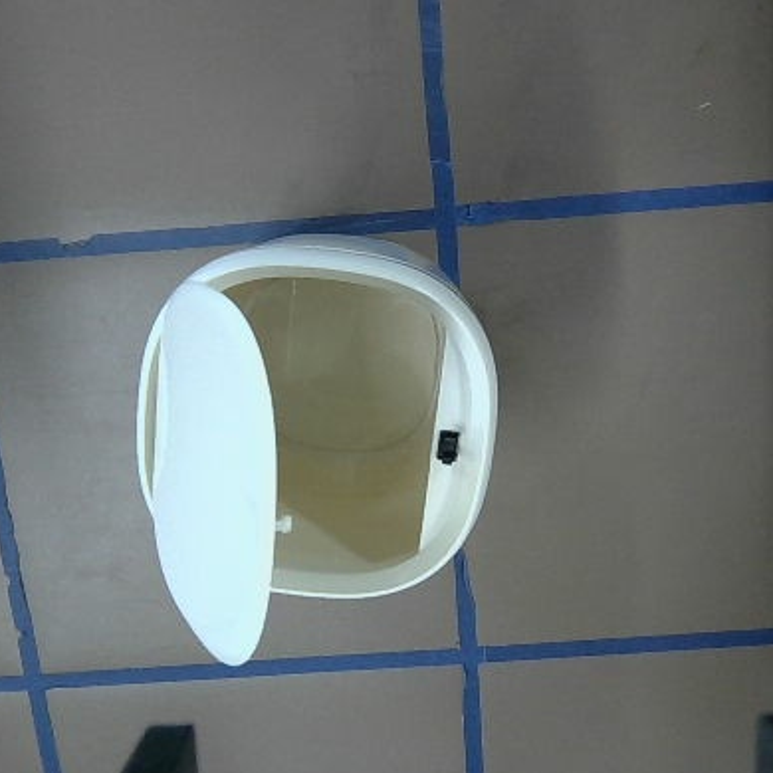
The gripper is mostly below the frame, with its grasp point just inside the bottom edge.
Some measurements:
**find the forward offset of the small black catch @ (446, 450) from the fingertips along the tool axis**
Around 0.18 m to go.

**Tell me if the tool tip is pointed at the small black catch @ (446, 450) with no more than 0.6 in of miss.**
no

